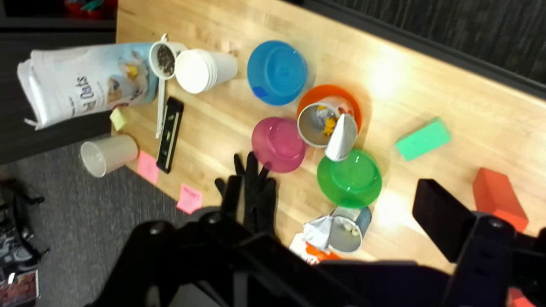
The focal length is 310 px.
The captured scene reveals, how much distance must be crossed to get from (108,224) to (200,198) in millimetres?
1962

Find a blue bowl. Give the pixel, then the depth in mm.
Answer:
(277, 72), 618 mm

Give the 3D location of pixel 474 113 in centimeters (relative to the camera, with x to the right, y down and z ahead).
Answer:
(31.2, -6.2, 48.5)

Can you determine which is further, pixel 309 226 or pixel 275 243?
pixel 309 226

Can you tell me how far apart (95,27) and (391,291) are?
116.8 centimetres

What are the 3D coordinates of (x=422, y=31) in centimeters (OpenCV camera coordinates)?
(63.3, -51.7, 132.4)

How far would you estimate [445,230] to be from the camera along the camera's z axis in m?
0.13

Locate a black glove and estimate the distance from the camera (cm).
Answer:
(256,192), 69.6 cm

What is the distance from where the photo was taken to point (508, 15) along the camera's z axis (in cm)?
115.5

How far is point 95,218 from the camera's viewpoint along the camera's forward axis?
2.48 metres

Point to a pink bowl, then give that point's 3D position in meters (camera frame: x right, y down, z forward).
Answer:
(279, 145), at (0.013, -0.018, 0.671)

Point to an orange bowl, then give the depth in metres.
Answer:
(330, 91), 0.544 metres

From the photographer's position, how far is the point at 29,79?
537 millimetres

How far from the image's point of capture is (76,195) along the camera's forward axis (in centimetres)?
249.0

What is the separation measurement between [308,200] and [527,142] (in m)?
0.39

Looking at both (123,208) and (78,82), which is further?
(123,208)

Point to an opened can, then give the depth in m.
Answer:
[346, 233], 0.601 m

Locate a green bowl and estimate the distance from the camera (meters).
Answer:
[350,179], 0.615 meters

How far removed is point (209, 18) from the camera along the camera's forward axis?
2.145 feet

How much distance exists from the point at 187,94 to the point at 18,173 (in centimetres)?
301.2

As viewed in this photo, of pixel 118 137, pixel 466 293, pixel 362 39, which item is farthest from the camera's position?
pixel 118 137

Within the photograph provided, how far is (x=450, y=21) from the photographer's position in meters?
1.26

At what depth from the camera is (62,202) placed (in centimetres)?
263.4
